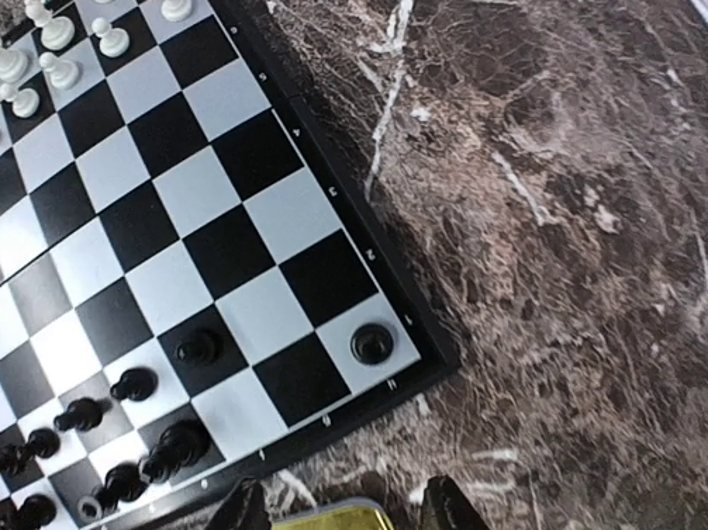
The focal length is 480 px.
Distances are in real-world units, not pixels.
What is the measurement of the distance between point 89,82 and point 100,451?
0.182m

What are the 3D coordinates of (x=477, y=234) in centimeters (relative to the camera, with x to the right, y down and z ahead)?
(5.8, -1.4, 22.2)

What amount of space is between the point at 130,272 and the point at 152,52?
0.358 ft

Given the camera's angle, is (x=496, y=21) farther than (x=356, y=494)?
Yes

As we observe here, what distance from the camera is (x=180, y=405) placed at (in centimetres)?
19.6

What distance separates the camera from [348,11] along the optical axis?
0.755ft

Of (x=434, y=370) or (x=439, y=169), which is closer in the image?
(x=434, y=370)

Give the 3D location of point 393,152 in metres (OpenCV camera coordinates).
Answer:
(0.019, -0.053, 0.224)

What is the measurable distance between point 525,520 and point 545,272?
12.7 cm

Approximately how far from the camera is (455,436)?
214 millimetres

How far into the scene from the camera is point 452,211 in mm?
223

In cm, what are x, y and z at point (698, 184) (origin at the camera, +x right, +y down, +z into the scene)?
(19.9, -4.5, 22.7)

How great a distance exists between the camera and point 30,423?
193 mm

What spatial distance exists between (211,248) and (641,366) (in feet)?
0.723

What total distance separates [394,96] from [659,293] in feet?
0.567

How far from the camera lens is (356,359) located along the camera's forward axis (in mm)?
200

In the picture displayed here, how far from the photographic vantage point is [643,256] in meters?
0.223

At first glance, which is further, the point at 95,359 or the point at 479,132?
the point at 479,132

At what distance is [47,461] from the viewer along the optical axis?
0.192 meters

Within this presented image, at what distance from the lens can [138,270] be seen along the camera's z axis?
0.200 metres

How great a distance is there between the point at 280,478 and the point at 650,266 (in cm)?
21.6
